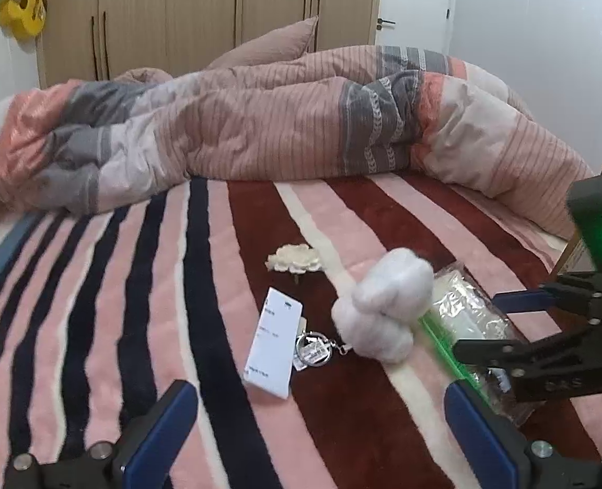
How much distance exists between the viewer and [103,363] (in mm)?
235

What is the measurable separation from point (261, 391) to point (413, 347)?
132 millimetres

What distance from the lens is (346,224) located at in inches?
15.64

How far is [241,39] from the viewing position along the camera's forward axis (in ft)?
5.36

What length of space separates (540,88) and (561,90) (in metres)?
0.20

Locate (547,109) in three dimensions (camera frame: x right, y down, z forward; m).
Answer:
(1.708, -1.055, 1.641)

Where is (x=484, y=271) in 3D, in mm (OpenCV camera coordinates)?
(209, 26, 324)

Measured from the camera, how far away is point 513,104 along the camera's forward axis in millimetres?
633

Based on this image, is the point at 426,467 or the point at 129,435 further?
the point at 426,467

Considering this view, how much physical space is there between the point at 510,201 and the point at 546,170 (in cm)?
8.4

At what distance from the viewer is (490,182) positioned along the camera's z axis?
418 mm

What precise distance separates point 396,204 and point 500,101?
0.26 metres

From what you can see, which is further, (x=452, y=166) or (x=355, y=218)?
(x=452, y=166)

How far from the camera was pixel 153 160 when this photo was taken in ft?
1.63

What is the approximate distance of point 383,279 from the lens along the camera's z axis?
0.22 m

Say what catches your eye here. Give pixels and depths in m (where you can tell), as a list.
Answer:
- flat white paper tag [272, 344]: 0.234 m
- yellow ukulele [21, 7]
- metal keyring [315, 349]
- thick fleece blanket [125, 305]: 0.292 m
- rumpled striped quilt [271, 117]: 0.497 m
- fluffy white plush toy [383, 305]: 0.214 m

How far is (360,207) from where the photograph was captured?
1.423 ft

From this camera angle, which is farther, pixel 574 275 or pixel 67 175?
pixel 67 175
